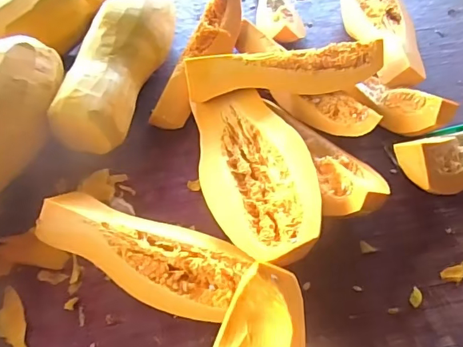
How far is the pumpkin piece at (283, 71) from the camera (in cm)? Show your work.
Opposite edges: (187, 82), (383, 63)
Real size ~ 31.0 cm
Size in the image = sqrt((383 - 187)**2 + (82 - 63)**2) = 197 px
Focal length ~ 460 px
Depth = focal length * real size / size in the image = 460 * 31.0 / 197 = 72.4 cm
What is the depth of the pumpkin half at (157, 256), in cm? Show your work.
Opposite edges: (36, 222), (235, 288)
Real size ~ 26.7 cm
Size in the image = sqrt((235 - 36)**2 + (288 - 222)**2) = 210 px
Depth = focal length * real size / size in the image = 460 * 26.7 / 210 = 58.5 cm
